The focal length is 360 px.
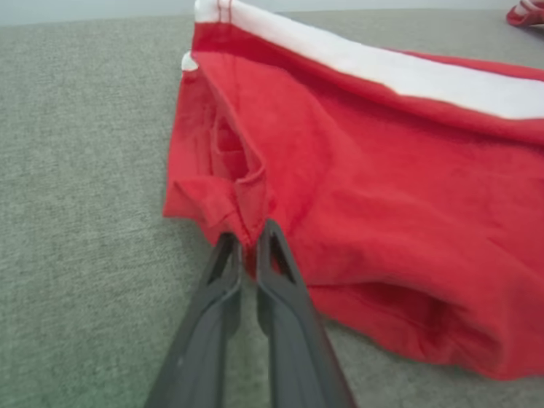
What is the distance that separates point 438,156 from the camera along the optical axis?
0.166 m

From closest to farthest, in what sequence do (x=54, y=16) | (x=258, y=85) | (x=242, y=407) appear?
(x=242, y=407), (x=258, y=85), (x=54, y=16)

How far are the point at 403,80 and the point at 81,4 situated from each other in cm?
31.8

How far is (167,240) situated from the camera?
12.2 centimetres

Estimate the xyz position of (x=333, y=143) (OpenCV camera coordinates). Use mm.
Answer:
(24, -24, 141)

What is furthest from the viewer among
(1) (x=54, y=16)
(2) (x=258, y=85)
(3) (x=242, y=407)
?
(1) (x=54, y=16)

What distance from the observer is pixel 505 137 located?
17.6 centimetres

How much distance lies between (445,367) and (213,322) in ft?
0.301

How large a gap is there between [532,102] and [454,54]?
0.117 meters

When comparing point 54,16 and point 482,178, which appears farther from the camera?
point 54,16

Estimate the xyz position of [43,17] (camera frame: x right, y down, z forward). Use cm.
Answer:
(-21.9, -18.0, 31.4)

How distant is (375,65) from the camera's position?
0.171 meters

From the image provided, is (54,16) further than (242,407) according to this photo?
Yes

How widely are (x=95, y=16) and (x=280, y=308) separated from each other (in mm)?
379

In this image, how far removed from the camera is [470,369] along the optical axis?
4.49 inches

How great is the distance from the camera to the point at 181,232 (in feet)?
0.409

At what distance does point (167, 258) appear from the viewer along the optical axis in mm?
118

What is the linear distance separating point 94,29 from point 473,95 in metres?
0.216

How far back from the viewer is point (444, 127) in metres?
0.178

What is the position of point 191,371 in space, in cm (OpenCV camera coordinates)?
(-1.4, 2.9, 6.1)

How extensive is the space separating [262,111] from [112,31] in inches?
5.28

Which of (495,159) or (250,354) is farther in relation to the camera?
(495,159)

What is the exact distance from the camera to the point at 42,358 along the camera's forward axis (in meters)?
0.093
